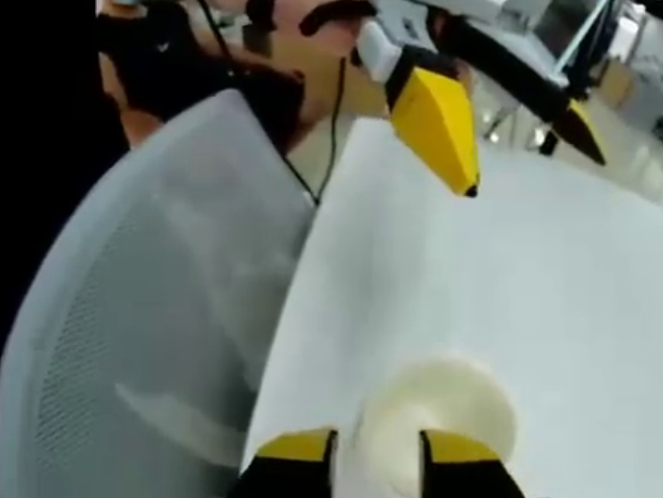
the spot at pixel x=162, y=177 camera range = 8.4 inches
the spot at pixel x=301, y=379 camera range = 9.6 inches
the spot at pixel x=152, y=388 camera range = 7.9 inches
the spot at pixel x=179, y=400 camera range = 8.6 inches
